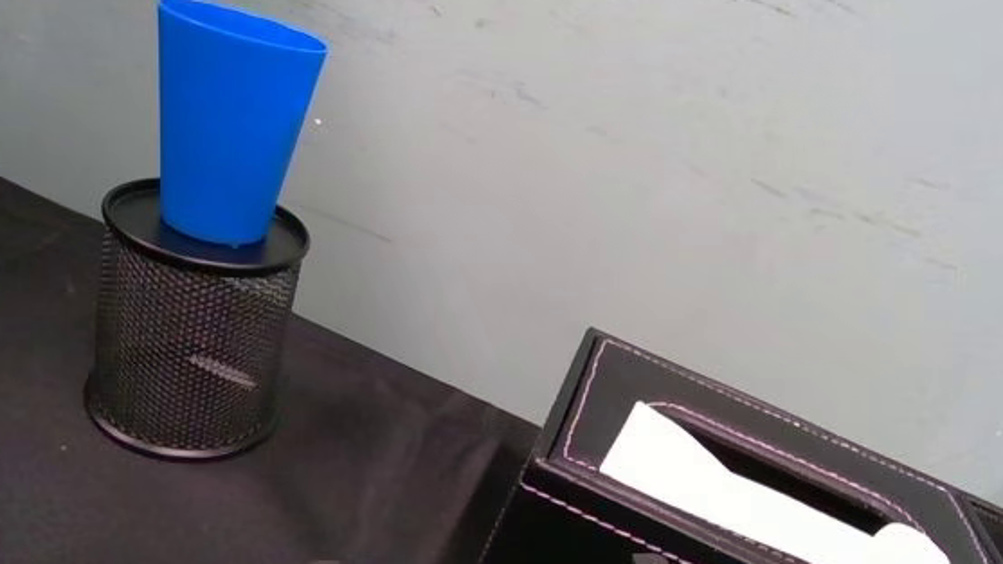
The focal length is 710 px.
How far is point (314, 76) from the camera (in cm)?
26.6
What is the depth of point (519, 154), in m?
0.670
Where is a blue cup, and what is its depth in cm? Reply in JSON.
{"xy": [240, 71], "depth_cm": 24.6}
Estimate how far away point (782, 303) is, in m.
0.651
